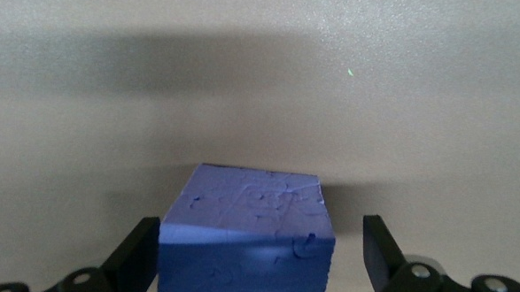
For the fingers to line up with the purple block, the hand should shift 0.3cm left.
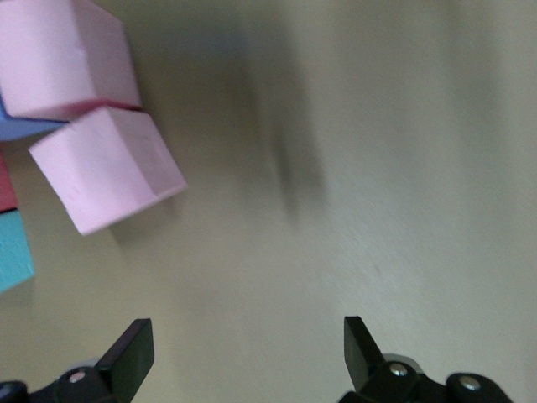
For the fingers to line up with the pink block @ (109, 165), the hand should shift 8.6cm left.
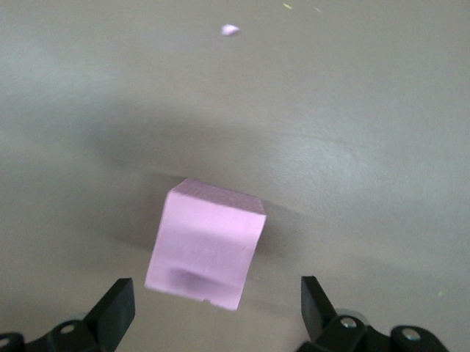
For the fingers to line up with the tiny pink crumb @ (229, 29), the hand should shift 0.6cm right.
